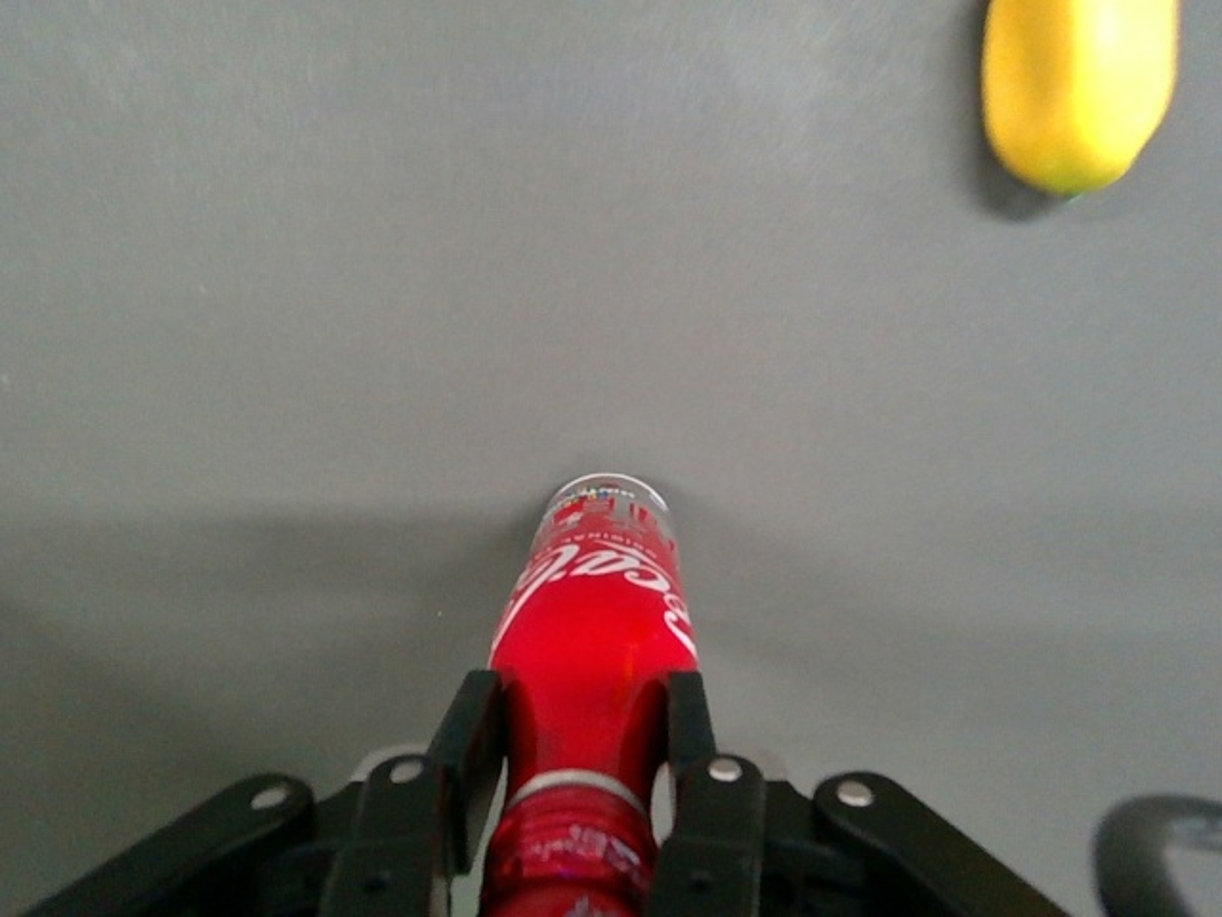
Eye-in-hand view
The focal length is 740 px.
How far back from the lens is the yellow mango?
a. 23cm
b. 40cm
a.

